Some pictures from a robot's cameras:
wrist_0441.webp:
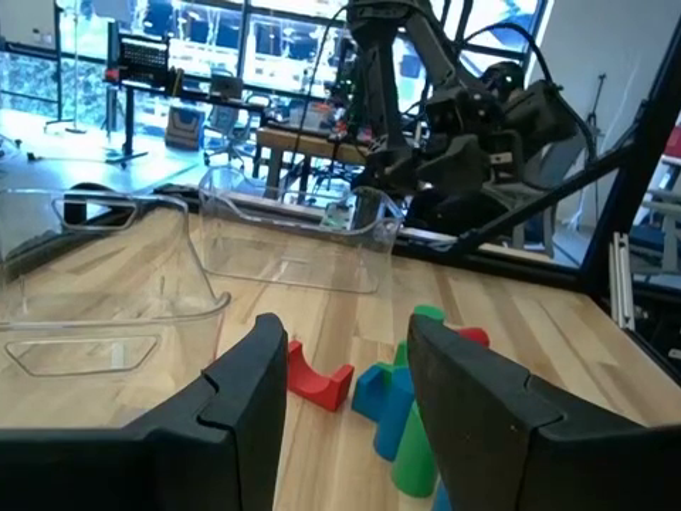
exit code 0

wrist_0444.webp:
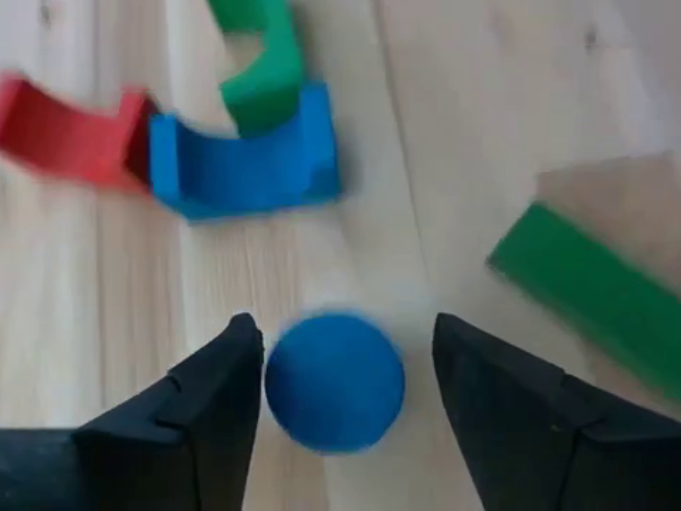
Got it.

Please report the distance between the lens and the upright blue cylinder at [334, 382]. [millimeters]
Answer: 94 millimetres
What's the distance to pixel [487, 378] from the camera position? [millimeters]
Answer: 82 millimetres
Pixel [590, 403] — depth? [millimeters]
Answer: 67 millimetres
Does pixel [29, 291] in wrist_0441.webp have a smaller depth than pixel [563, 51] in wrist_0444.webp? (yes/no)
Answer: No
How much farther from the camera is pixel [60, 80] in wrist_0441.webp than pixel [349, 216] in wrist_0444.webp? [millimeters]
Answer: 3602 millimetres
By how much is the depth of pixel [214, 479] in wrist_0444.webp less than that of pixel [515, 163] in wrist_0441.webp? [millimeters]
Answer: 429 millimetres
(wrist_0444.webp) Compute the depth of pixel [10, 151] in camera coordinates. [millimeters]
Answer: 159 millimetres
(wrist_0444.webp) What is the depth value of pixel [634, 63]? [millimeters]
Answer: 176 millimetres
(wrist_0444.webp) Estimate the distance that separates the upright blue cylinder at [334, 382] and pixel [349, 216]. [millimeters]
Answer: 85 millimetres
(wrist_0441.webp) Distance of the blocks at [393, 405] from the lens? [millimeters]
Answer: 330 millimetres
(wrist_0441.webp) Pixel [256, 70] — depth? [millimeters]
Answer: 3379 millimetres
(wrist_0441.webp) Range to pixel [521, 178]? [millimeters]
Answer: 494 millimetres
